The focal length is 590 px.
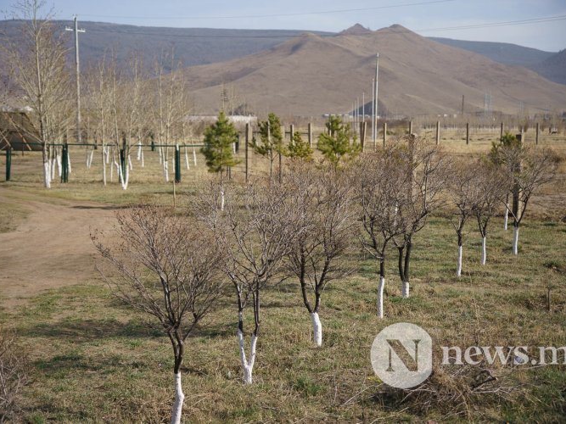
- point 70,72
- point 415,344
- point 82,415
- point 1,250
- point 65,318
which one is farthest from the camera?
point 70,72

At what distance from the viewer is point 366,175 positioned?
44.9ft

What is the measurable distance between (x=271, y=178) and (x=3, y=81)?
27354 millimetres

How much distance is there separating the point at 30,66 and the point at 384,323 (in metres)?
28.2

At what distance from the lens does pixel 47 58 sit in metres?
31.7

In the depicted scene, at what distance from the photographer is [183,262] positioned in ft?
26.4

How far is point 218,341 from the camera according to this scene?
11.6 meters

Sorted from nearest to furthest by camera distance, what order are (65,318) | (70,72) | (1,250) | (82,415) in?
(82,415), (65,318), (1,250), (70,72)

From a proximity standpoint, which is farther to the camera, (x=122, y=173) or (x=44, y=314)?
(x=122, y=173)

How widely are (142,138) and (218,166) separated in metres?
14.6

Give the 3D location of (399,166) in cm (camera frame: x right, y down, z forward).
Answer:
(291, -114, 1471)

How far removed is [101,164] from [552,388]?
140 ft

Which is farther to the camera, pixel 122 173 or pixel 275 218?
pixel 122 173

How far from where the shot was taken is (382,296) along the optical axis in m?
12.8

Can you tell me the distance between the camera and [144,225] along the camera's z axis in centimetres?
774

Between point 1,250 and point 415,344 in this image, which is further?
point 1,250

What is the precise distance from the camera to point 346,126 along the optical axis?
2964 cm

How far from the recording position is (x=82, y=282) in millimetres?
15826

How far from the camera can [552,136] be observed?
2977 inches

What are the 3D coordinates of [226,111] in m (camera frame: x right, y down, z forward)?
(-7.14, -12.62, 73.30)

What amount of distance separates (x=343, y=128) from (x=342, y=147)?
2.59m

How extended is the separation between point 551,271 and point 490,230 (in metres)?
6.58

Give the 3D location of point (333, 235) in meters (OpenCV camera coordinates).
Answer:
(1.02, 0.47, 11.74)
